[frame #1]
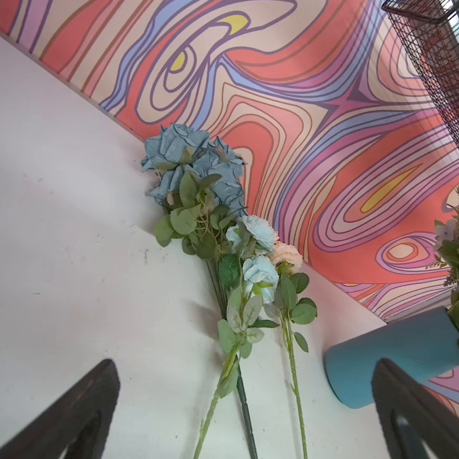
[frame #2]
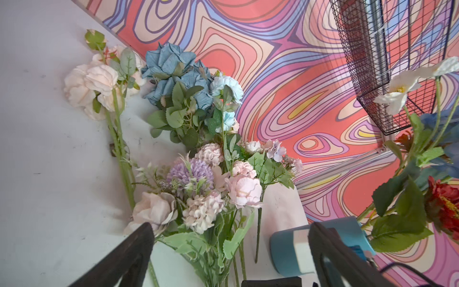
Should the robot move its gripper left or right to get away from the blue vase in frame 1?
Left
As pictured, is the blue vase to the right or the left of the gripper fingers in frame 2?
Right
